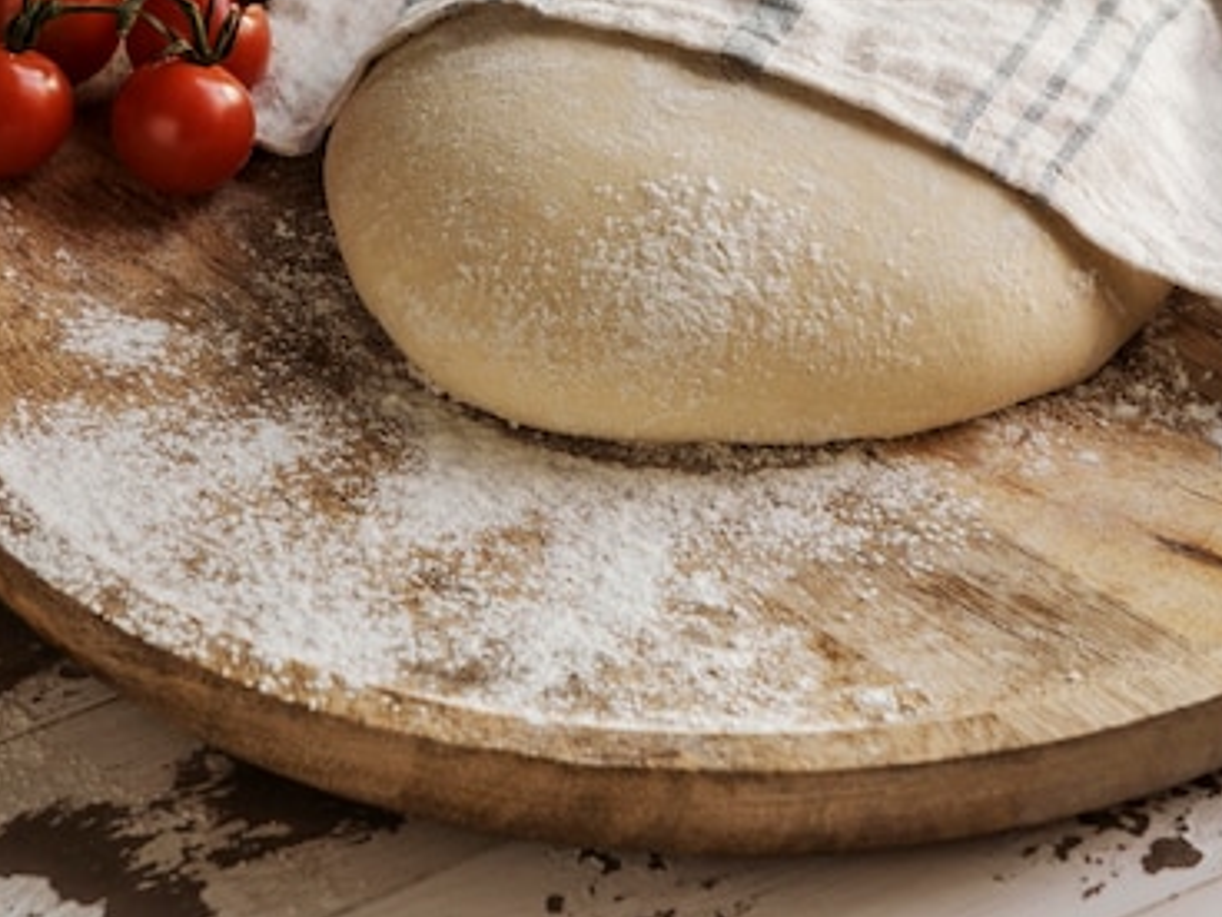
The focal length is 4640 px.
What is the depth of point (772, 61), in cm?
97.0
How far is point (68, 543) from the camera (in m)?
0.922
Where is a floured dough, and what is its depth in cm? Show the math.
Location: (692, 247)
Opposite edges: (327, 167), (1124, 340)
Span in pixels = sqrt((1124 - 327)^2 + (340 - 167)^2) = 816 px
Actual span ≈ 16.8 cm
Depth = focal length * actual span / span in pixels = 4640 * 16.8 / 816 = 95.5 cm
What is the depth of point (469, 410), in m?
0.962
